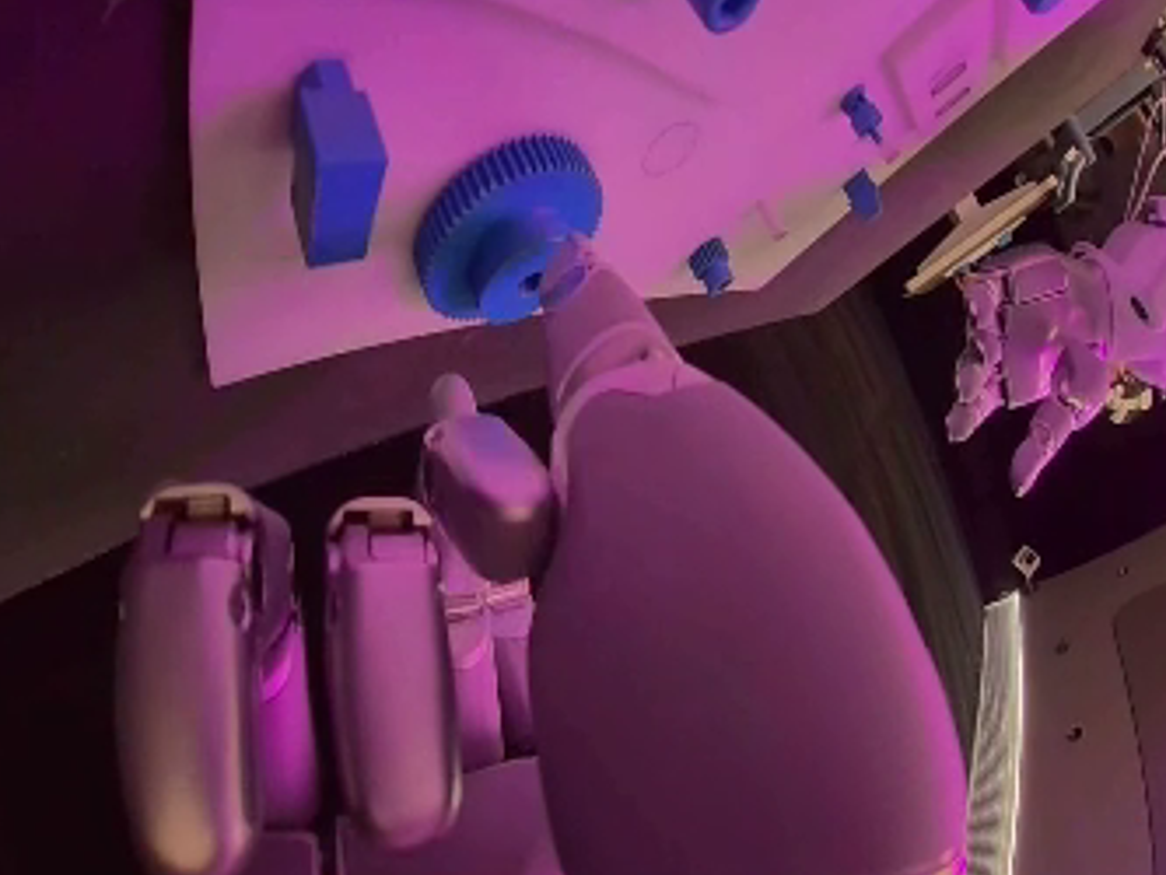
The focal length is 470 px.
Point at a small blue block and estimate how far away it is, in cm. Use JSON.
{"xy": [334, 159], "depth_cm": 6.2}
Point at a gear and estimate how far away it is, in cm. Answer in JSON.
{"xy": [498, 229], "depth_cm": 12.4}
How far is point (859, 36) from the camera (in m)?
0.13
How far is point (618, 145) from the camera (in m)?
0.14
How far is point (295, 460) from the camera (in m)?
0.22
